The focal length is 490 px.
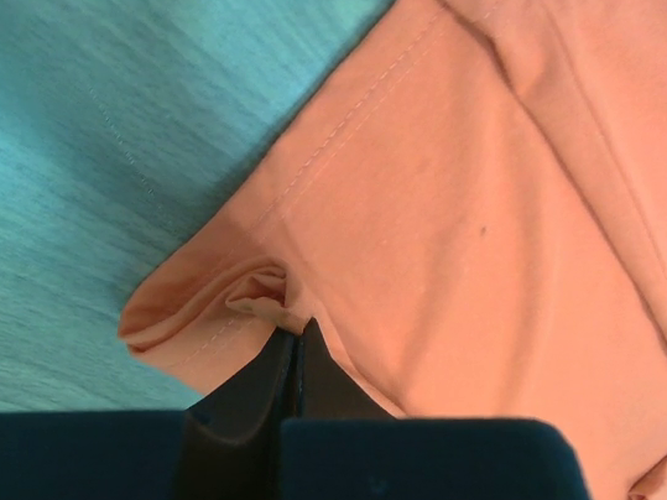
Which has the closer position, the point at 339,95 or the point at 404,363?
the point at 339,95

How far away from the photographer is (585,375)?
27.2 centimetres

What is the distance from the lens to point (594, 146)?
0.198 meters

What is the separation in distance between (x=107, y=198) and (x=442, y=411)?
7.29 inches

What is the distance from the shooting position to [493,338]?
0.231 meters

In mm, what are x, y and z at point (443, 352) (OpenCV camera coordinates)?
(51, 47, 224)

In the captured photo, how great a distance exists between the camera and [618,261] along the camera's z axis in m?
0.238

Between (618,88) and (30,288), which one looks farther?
(618,88)

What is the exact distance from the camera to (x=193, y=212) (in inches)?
6.10

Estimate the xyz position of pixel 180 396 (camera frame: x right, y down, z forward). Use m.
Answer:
(-0.060, 0.057, 0.184)

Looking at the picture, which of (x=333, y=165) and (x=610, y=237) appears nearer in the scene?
(x=333, y=165)

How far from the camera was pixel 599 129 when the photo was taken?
0.196 m

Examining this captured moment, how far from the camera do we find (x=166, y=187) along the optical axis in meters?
0.148

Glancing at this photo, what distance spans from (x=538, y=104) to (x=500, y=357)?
121 mm

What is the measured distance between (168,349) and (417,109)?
11.9 cm

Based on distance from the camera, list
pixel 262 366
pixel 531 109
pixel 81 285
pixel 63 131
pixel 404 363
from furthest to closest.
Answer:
pixel 404 363
pixel 531 109
pixel 81 285
pixel 63 131
pixel 262 366

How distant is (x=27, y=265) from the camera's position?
144mm

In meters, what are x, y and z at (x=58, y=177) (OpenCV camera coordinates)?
(-0.079, -0.021, 0.137)

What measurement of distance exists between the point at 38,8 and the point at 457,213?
5.84 inches

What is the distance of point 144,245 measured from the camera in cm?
15.4

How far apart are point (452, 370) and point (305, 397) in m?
0.164

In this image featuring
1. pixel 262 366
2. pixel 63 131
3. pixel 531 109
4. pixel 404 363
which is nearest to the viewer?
pixel 262 366

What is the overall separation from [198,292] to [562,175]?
0.151m
